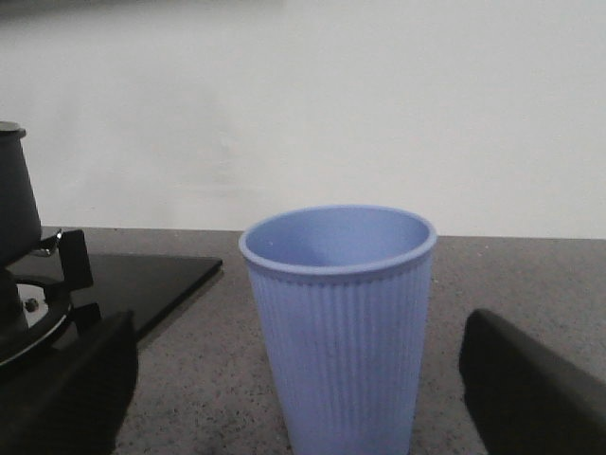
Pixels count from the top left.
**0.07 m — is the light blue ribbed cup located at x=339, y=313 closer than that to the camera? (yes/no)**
No

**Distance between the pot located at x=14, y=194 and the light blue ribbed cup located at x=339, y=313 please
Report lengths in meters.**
0.271

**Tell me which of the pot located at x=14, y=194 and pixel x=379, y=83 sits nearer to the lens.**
pot located at x=14, y=194

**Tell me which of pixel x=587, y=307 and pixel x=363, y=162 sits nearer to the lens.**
pixel x=587, y=307

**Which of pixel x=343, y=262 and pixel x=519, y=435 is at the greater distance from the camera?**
pixel x=343, y=262

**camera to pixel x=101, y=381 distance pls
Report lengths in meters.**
0.087

